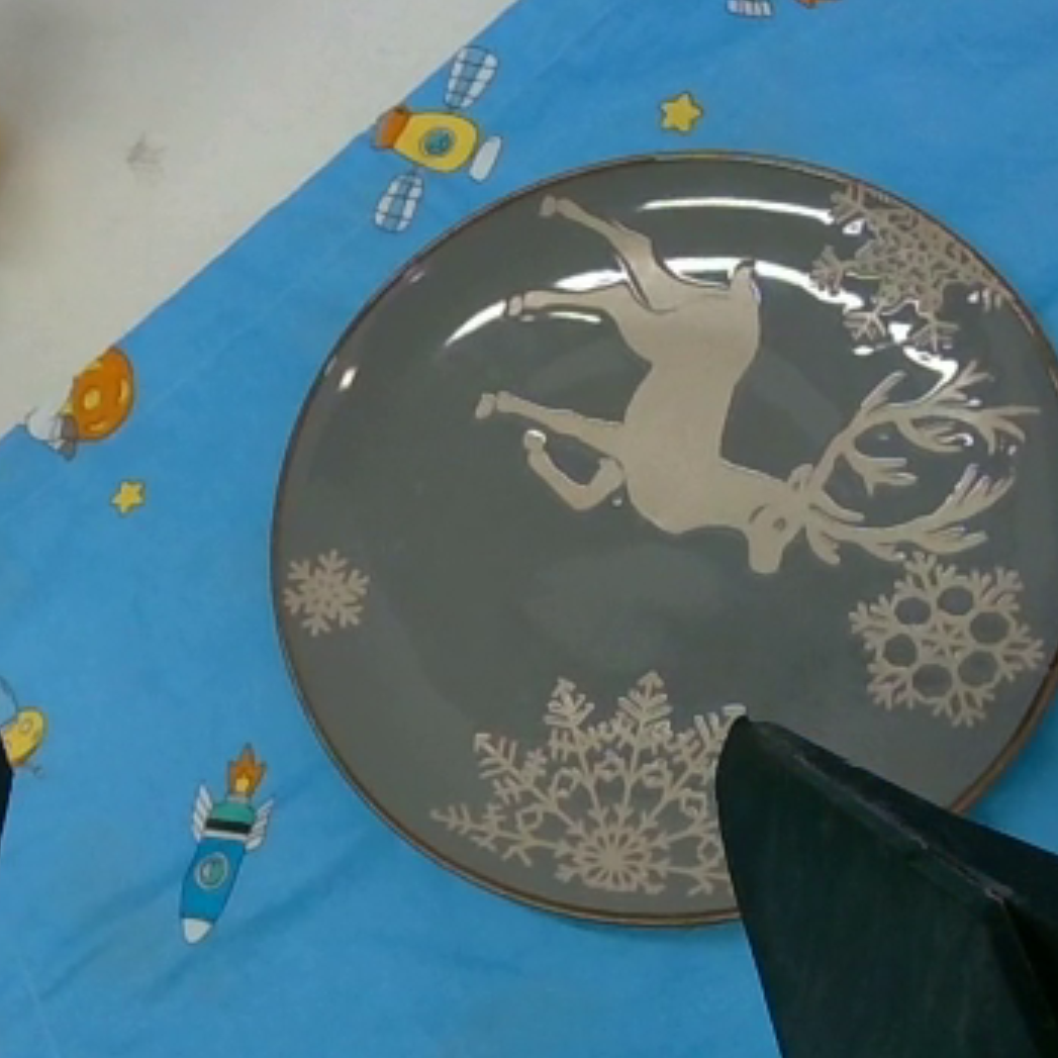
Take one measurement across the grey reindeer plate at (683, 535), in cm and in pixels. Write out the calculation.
Actual span ≈ 21.0 cm
Edge pixels: (305, 703), (1052, 353)
Span in pixels = √((1052 - 305)² + (703 - 353)²) = 825 px
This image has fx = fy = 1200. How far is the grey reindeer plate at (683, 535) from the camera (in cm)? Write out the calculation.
Distance from the camera = focal length · actual span / span in pixels = 1200 · 21.0 / 825 = 30.5 cm
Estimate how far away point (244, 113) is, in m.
0.427
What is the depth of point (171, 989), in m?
0.349
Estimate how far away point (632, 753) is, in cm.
31.0
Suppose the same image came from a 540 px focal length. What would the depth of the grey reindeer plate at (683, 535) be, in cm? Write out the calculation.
Distance from the camera = focal length · actual span / span in pixels = 540 · 21.0 / 825 = 13.7 cm
